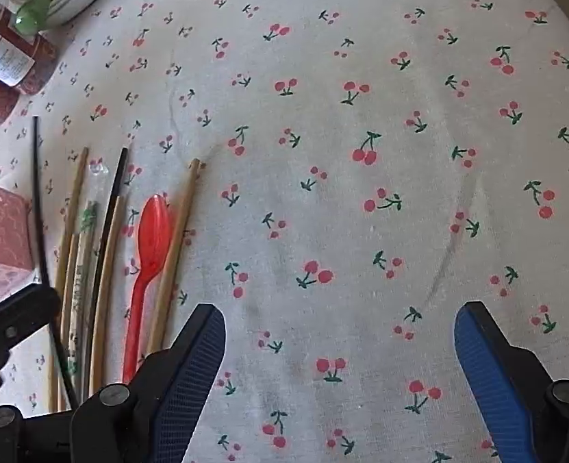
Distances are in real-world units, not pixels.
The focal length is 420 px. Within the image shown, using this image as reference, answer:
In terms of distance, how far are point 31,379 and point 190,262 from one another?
17.5 centimetres

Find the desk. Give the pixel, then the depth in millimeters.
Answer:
(374,28), 215 millimeters

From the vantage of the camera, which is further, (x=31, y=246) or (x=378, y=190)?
(x=31, y=246)

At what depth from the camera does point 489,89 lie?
180 millimetres

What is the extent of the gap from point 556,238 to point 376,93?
0.12m

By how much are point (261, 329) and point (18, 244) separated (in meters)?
0.21

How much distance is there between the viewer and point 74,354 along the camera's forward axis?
0.24 m

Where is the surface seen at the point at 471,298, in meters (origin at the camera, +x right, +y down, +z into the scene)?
(0.077, 0.029, 0.163)

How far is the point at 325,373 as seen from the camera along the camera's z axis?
18.2 centimetres

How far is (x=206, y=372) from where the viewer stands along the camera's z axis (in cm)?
10.5

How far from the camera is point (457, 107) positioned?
186 mm

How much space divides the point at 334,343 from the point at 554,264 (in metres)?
0.10

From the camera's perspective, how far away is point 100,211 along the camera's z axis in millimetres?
265

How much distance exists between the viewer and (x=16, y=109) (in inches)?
13.77

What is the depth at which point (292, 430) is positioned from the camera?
0.595ft

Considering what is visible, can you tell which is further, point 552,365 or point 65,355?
point 65,355

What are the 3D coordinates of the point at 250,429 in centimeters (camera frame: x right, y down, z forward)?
(-1.9, 9.6, 19.0)

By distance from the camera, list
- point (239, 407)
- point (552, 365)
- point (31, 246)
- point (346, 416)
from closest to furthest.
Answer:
point (552, 365) → point (346, 416) → point (239, 407) → point (31, 246)
